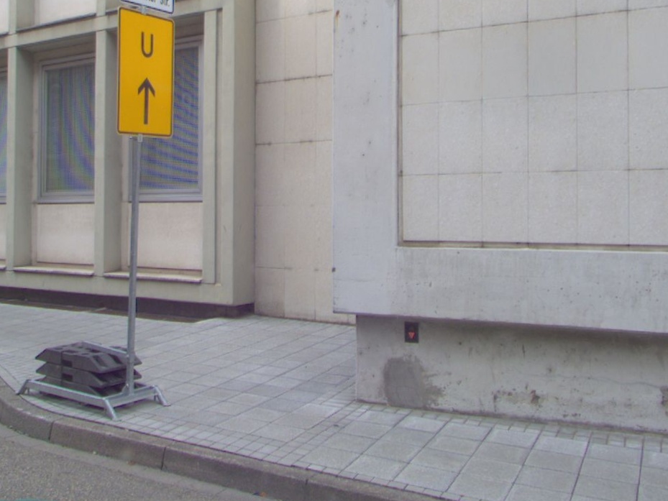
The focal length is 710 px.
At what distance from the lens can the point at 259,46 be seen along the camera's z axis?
9349 mm

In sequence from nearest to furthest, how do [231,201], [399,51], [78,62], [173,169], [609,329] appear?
1. [609,329]
2. [399,51]
3. [231,201]
4. [173,169]
5. [78,62]

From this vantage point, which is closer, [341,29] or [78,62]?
[341,29]

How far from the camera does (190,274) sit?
971 centimetres

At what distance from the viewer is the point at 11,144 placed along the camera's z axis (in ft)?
35.2

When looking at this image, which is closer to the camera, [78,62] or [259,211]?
[259,211]

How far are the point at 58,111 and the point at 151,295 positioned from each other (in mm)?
3813

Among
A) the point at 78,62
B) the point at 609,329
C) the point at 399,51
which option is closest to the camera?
the point at 609,329

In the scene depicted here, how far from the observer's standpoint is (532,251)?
512 centimetres

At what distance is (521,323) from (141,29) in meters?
3.37

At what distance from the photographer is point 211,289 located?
362 inches

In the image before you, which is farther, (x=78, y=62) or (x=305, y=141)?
(x=78, y=62)

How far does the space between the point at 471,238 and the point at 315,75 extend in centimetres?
446

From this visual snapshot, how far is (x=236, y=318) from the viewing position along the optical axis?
30.4 ft

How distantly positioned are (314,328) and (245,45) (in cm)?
363

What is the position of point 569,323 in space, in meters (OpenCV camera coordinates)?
(1.54, 0.46, 5.04)

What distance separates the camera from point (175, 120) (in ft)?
17.8

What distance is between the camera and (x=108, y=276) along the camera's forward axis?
9.90m

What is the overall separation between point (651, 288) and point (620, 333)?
1.10 feet

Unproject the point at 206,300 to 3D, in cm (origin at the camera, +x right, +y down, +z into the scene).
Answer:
(-169, 64, 924)

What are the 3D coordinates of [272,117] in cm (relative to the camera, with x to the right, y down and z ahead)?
(-84, -171, 932)

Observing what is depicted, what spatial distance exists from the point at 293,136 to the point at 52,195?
4.32 meters

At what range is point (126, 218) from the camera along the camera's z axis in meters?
10.2
